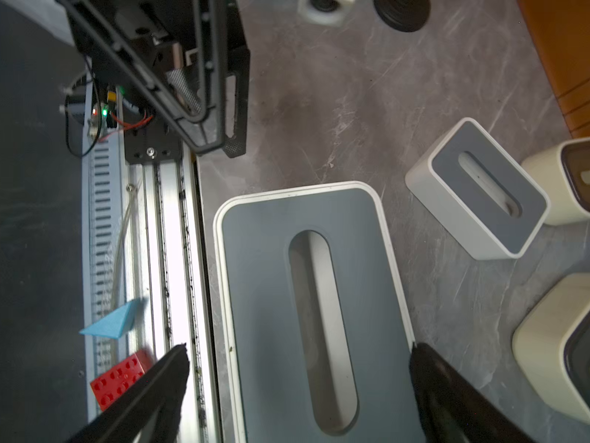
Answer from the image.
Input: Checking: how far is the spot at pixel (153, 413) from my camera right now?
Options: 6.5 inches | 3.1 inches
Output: 3.1 inches
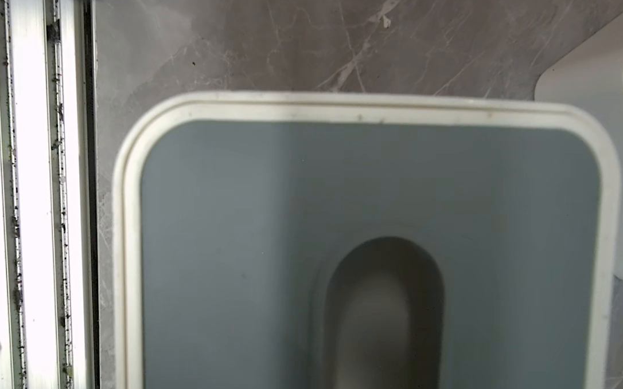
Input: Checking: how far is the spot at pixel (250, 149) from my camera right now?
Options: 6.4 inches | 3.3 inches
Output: 3.3 inches
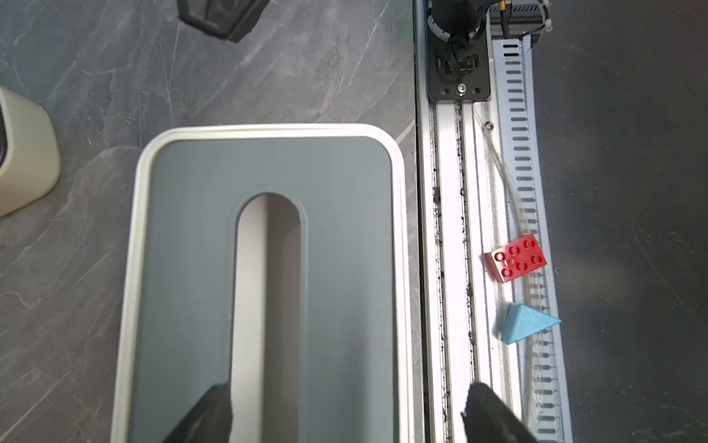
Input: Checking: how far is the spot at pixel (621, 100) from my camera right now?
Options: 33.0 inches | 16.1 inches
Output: 16.1 inches
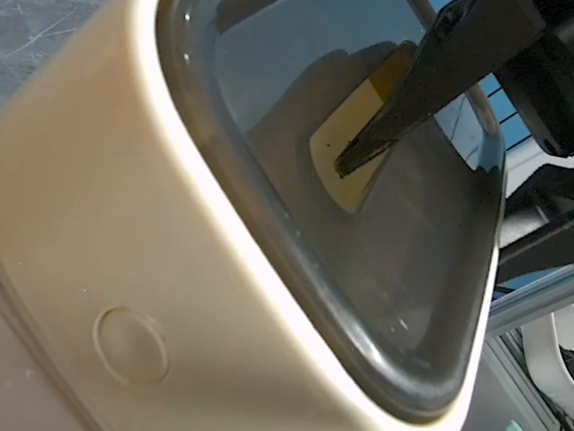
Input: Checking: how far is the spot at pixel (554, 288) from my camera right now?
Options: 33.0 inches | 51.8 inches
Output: 33.0 inches
